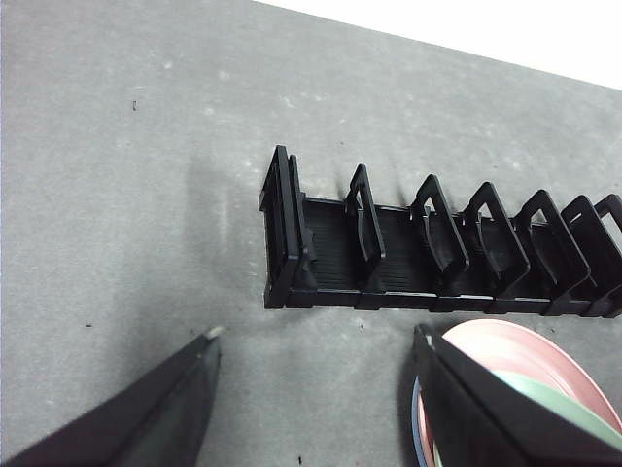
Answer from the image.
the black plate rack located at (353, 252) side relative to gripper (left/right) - Right.
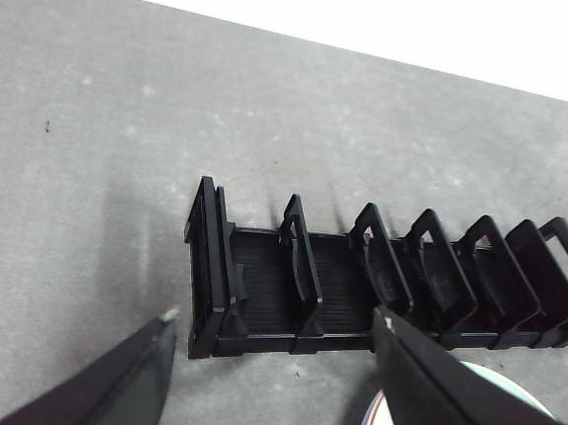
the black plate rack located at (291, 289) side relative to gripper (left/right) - Right.
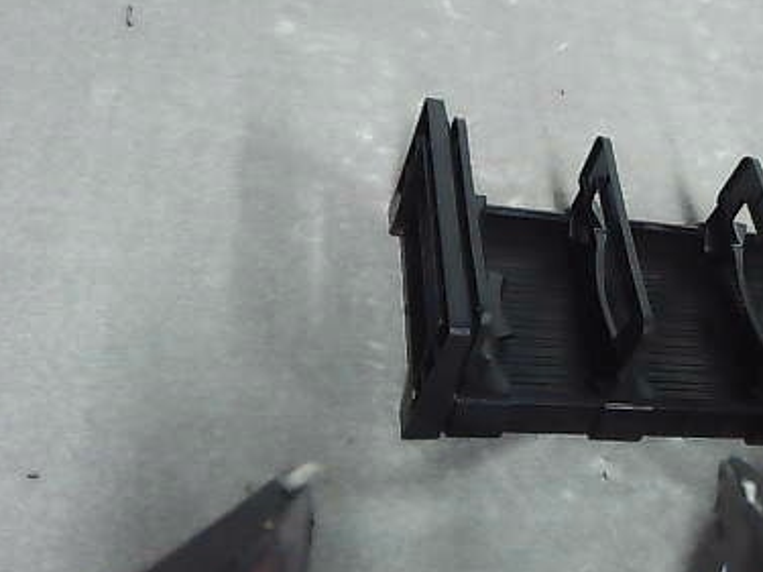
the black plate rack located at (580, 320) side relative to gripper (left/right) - Right.
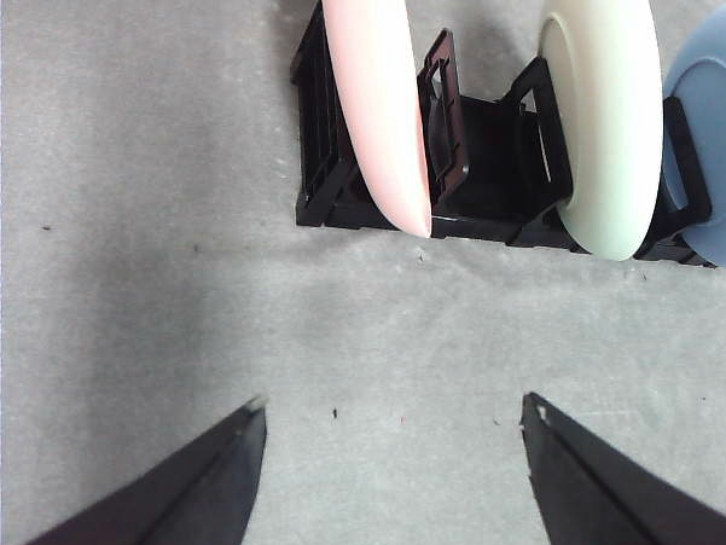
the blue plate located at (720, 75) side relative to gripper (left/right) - Right.
